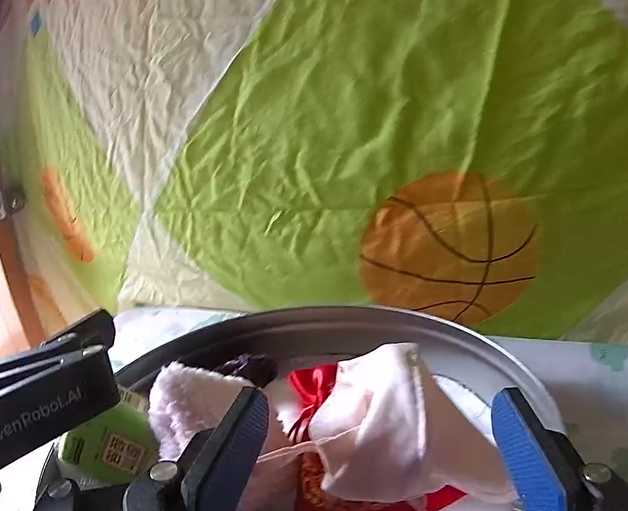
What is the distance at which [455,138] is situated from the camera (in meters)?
0.25

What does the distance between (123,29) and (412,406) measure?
0.46 metres

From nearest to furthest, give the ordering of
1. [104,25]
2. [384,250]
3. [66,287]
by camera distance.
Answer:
1. [384,250]
2. [104,25]
3. [66,287]

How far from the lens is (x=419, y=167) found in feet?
0.89

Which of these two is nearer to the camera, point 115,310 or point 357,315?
point 357,315

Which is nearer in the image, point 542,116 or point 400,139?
point 542,116

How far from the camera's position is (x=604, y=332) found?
27.5 cm

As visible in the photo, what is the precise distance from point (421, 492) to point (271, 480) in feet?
0.22

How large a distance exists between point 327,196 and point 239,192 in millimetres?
87

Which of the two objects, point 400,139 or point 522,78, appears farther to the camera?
point 400,139

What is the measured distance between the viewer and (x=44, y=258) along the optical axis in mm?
642

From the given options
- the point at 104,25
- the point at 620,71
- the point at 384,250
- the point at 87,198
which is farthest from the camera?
the point at 87,198

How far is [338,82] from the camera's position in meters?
0.27

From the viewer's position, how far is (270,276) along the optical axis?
374 millimetres

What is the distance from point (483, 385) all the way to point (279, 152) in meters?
0.23

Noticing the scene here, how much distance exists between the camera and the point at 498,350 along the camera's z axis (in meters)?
0.20

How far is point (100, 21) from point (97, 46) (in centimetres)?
3.3

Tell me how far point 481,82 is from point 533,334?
0.22 metres

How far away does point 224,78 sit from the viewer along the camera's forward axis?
313 mm

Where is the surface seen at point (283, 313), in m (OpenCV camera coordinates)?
(-0.023, 0.042, 0.284)

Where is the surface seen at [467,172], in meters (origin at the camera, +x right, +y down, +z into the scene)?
(0.106, -0.060, 0.256)

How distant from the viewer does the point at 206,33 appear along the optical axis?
30.5cm

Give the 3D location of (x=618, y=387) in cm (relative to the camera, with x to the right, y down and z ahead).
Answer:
(23.1, 9.9, 21.8)
